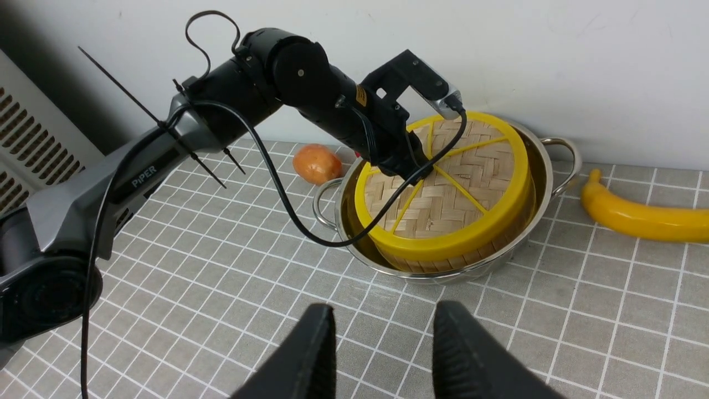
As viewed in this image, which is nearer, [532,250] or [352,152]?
[532,250]

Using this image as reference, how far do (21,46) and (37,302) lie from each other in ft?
3.309

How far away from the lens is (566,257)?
23.45 inches

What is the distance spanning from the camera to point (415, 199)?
0.601 meters

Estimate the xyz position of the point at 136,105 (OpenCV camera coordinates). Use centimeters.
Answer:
(-49.4, -22.3, 109.2)

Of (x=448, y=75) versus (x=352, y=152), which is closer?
(x=448, y=75)

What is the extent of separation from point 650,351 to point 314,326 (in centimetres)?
50.8

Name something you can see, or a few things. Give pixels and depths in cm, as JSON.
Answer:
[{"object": "pot", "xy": [545, 167], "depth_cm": 59.6}]

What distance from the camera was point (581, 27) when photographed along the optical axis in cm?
54.4

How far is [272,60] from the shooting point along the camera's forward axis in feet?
1.322

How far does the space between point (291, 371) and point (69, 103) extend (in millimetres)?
1379

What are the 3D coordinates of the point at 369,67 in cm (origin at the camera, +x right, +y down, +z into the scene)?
(0.6, -20.0, 71.5)

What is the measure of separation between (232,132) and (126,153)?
82 mm

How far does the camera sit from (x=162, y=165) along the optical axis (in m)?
0.398

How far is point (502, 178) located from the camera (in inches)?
22.69

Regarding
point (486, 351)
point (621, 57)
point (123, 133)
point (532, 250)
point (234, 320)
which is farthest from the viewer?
point (123, 133)

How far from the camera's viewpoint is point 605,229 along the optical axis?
0.603m

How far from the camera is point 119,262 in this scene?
860mm
